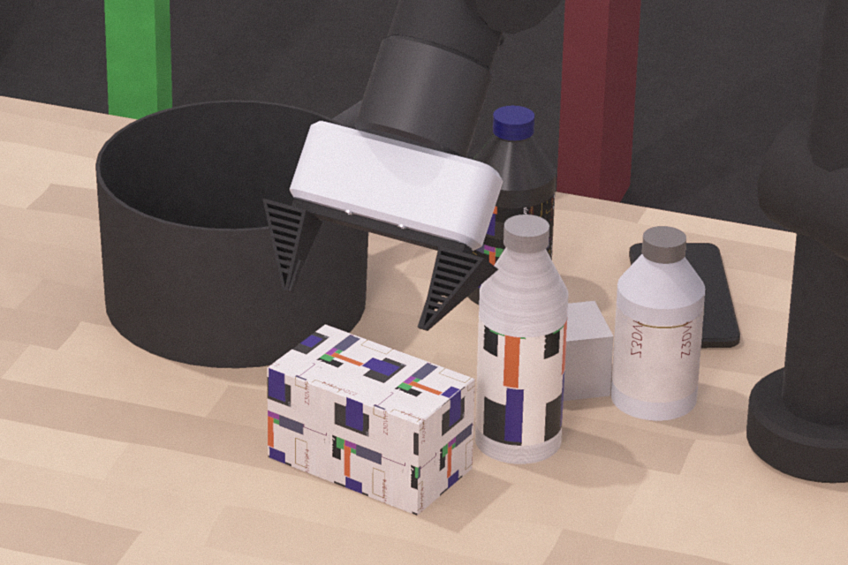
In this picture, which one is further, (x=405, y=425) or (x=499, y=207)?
(x=499, y=207)

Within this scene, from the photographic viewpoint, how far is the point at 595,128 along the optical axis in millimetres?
3657

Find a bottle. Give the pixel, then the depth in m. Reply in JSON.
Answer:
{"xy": [658, 330], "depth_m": 2.114}

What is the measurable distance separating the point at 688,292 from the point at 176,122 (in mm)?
434

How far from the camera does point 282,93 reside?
4.08 meters

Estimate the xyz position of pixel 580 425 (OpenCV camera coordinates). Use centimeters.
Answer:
(11.0, 10.0, 214.5)

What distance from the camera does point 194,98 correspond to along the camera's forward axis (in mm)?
4057

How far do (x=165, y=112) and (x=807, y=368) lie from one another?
53.7 centimetres

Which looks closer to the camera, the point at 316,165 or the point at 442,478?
the point at 316,165

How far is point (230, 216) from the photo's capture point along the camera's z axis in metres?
2.36

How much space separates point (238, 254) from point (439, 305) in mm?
443

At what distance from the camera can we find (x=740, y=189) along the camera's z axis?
12.691ft

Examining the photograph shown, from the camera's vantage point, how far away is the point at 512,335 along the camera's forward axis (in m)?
2.05

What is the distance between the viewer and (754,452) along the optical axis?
6.925ft

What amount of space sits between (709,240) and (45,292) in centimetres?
51.2

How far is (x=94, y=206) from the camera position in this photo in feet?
7.88

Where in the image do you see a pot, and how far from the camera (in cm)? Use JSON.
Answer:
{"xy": [218, 271], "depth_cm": 215.7}

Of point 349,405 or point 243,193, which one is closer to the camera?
point 349,405

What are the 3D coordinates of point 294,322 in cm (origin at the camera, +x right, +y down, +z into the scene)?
(-9.3, 2.9, 219.4)
